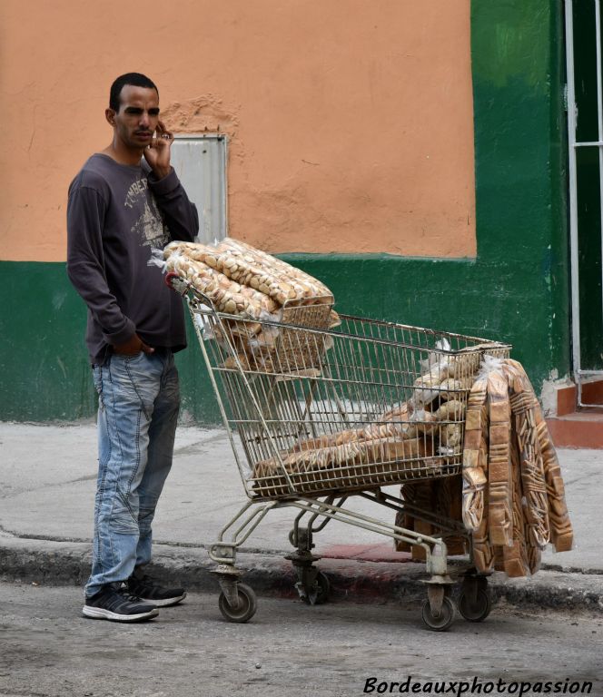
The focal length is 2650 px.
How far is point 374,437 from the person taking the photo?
34.4 feet

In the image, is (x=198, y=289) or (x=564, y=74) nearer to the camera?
(x=198, y=289)

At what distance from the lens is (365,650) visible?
10.0 meters

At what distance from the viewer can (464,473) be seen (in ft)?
33.6

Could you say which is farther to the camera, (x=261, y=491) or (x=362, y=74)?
(x=362, y=74)

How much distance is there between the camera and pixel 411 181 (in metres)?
18.3

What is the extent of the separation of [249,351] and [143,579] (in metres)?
1.68

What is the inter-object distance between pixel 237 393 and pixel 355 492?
66 centimetres

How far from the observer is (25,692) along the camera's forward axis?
29.9 feet

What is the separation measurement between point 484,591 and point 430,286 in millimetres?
7322

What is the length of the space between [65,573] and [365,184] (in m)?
6.17

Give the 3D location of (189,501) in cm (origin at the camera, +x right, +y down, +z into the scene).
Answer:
(-65, 88, 1526)

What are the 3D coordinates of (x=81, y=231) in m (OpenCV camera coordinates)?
(-0.89, -0.47, 10.72)

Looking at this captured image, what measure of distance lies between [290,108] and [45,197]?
255 centimetres

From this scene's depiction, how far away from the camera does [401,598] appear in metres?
11.8

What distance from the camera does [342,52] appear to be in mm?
18547

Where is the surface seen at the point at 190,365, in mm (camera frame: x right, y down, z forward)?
(-823, 124, 19578)

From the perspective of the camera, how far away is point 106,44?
20.1 metres

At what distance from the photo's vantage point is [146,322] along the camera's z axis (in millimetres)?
11141

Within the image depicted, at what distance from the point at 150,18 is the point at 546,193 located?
3.93 metres
